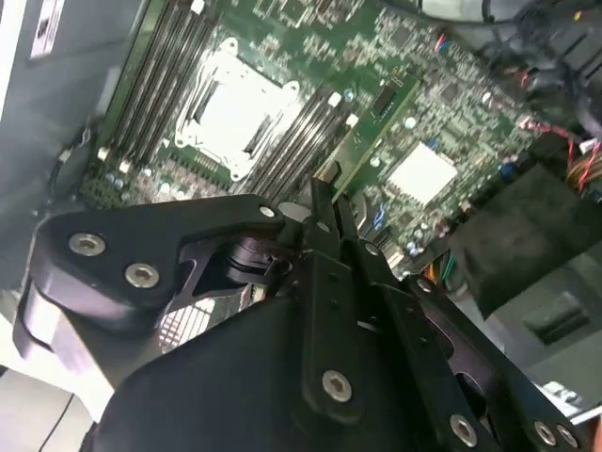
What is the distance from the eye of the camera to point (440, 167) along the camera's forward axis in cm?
31.2

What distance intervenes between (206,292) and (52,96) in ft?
0.647

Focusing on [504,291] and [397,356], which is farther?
[504,291]

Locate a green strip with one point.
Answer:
(377, 121)

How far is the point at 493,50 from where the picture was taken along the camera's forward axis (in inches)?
10.61

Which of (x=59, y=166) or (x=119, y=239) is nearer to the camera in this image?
(x=119, y=239)

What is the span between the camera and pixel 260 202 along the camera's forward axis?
116 mm

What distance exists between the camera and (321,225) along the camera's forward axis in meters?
0.121

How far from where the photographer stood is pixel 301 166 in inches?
12.87

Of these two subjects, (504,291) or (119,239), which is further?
(504,291)

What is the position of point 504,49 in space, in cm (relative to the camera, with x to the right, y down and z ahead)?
(14.8, -12.6, 26.6)

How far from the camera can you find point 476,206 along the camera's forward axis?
33.2 centimetres

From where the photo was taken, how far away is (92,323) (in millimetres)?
68

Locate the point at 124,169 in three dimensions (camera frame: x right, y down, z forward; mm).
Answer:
(-151, -47, 320)

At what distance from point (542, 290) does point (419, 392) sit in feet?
0.686

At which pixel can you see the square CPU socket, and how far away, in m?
(234, 107), 0.296 m

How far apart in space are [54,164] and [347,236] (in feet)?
0.852

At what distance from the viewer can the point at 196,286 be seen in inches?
3.90

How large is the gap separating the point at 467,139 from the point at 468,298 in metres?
0.132
